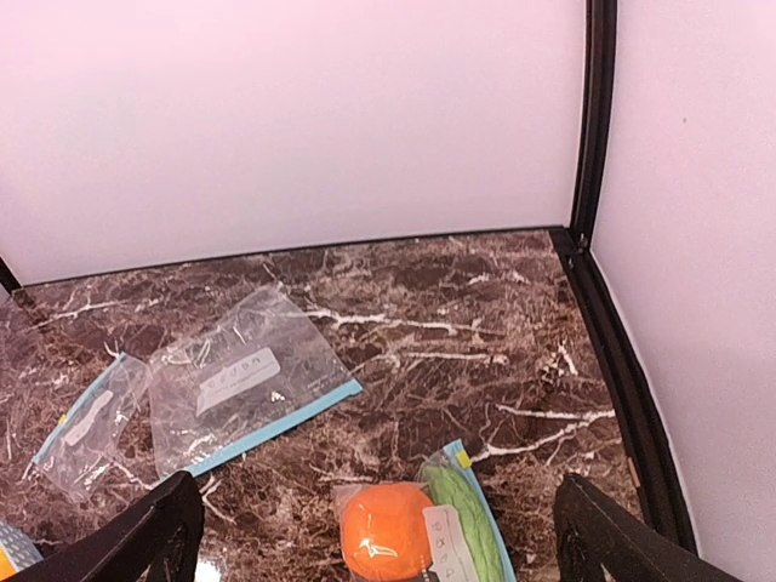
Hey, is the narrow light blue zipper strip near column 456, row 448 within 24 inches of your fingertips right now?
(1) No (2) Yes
(2)
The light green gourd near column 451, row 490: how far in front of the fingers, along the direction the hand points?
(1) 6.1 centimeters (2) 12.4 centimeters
(2)
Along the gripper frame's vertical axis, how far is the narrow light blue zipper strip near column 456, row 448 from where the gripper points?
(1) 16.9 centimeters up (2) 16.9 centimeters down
(2)
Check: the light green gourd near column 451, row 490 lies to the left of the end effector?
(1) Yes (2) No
(2)
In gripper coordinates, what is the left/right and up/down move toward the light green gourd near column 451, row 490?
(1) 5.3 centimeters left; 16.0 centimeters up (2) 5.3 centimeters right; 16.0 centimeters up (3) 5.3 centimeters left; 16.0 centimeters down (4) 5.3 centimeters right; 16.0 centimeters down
(4)
